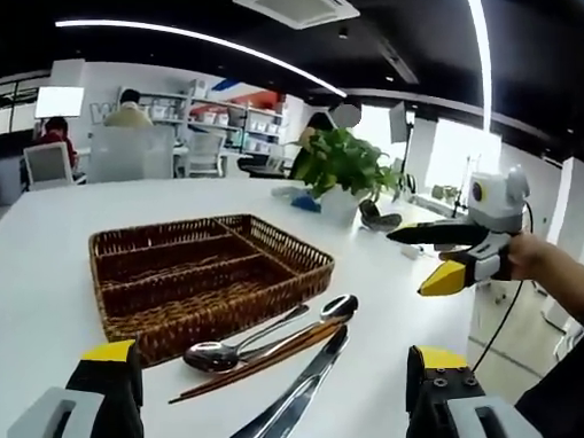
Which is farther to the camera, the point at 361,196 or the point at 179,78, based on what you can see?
the point at 179,78

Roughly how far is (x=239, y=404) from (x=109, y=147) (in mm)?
1176

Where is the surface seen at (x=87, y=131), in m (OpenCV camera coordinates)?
(-3.269, -1.480, 2.688)

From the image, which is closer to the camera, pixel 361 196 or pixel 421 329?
pixel 421 329

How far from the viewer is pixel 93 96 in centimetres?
260.4

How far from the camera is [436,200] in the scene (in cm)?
301.8

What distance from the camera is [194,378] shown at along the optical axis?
178mm

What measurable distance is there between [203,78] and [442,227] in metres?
4.71

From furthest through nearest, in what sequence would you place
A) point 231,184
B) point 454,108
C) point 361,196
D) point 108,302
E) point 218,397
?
point 454,108 → point 231,184 → point 361,196 → point 108,302 → point 218,397

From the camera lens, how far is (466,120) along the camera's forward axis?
334.1 centimetres

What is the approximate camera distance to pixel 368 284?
42.7 centimetres

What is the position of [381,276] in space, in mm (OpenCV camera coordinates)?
(185, 117, 464)

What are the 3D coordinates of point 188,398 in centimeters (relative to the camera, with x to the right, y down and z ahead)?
(-8.8, 15.8, 15.5)

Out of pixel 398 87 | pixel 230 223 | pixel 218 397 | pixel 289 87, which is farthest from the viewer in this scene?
pixel 289 87

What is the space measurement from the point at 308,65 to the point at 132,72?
308.8 cm

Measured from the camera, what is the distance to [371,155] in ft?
2.27

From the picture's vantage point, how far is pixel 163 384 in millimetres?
159

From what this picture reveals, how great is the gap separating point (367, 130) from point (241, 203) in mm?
4410

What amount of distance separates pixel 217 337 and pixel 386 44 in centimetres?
362.6

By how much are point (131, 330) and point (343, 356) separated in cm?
24.6

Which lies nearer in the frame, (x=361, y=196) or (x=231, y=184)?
(x=361, y=196)

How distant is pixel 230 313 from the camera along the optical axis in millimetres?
234

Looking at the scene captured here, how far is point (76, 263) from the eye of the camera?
10.82 inches
